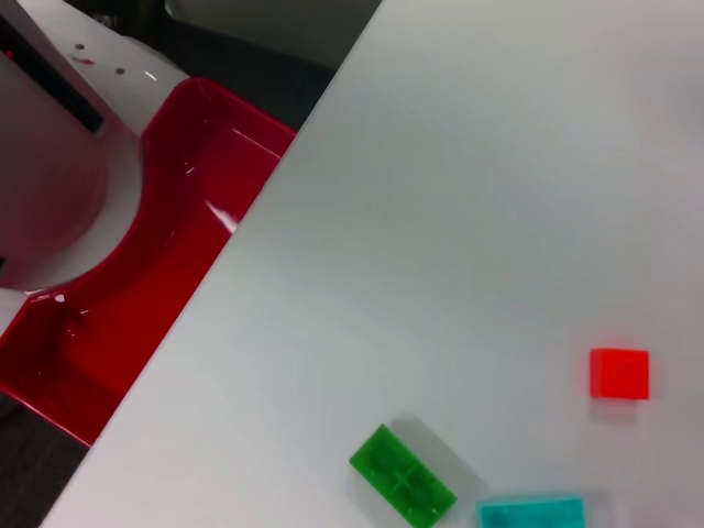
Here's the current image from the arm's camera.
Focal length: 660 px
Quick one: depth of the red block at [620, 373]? Around 21.2 centimeters.
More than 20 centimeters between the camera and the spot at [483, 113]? Yes.
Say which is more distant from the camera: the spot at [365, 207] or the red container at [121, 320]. The red container at [121, 320].
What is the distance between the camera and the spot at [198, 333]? Around 22.4 centimeters.
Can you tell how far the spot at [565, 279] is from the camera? Around 22.5 centimeters.
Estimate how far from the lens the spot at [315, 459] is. Around 21.6 centimeters.
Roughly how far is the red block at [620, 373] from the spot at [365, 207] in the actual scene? Around 9.9 centimeters.
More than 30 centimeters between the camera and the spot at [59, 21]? Yes.
